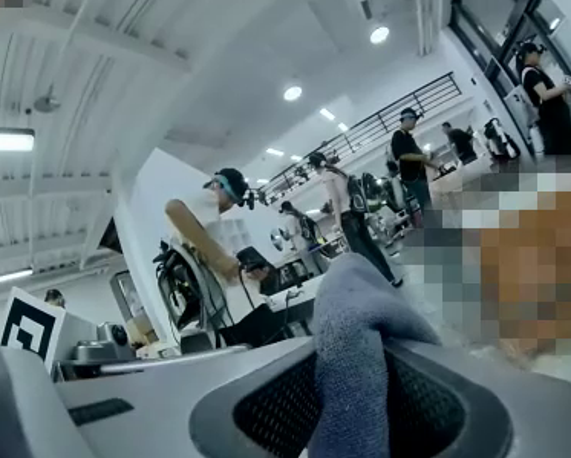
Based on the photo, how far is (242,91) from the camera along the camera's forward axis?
6248 millimetres

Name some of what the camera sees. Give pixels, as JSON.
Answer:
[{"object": "blue-grey cloth", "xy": [351, 371]}]

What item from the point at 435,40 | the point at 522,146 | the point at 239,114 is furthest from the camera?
the point at 239,114

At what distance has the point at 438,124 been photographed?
5.079 metres

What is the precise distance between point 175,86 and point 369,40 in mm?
6140

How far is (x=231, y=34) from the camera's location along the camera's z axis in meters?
1.481

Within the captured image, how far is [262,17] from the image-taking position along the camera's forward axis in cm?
138.4

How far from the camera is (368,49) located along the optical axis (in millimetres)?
5453

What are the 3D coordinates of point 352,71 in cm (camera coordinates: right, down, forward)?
(181.0, -488.4, 606.6)

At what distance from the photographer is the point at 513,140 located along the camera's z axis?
333.3 centimetres

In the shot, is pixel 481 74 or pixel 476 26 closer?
pixel 476 26

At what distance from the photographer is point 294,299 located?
48.83 inches

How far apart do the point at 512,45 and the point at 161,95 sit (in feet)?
17.721

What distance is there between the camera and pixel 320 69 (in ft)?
20.386

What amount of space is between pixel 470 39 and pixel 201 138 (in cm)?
816.4

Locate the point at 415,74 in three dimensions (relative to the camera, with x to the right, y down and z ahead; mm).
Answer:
(3543, -4643, 5262)

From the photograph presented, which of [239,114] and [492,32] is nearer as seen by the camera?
[492,32]

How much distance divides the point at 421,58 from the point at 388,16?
5.793 ft
